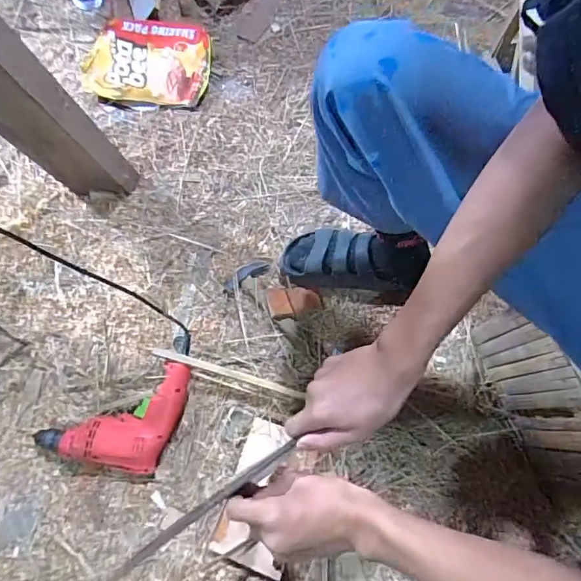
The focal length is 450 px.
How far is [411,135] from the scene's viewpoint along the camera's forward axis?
36.9 cm

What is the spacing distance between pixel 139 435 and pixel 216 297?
25.6 cm

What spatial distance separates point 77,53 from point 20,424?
851mm

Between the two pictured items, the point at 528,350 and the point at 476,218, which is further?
the point at 528,350

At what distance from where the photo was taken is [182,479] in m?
0.760

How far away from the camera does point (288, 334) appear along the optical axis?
0.800 m

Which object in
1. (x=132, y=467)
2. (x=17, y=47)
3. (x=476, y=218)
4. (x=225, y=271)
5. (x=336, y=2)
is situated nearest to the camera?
(x=476, y=218)

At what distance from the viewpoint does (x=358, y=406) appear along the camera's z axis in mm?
425

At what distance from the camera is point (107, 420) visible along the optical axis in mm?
745

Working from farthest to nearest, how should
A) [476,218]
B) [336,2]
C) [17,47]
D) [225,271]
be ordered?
[336,2] > [225,271] > [17,47] > [476,218]

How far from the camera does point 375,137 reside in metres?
0.374

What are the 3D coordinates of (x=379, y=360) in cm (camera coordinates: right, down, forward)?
(8.4, 6.4, 42.3)

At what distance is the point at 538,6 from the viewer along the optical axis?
2.047ft

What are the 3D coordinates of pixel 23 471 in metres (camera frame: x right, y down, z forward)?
(-0.433, 0.291, 0.776)

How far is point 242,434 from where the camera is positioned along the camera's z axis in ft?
2.468

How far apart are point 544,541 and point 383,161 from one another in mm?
621

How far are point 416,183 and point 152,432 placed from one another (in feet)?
1.872

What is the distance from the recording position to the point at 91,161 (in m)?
0.760

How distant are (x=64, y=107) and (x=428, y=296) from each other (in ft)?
1.974

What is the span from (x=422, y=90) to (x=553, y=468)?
56.3 centimetres

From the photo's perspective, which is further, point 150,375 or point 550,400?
point 150,375

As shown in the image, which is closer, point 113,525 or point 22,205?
point 113,525

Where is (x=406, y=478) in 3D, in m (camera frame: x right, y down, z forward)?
(0.181, 0.287, 0.717)
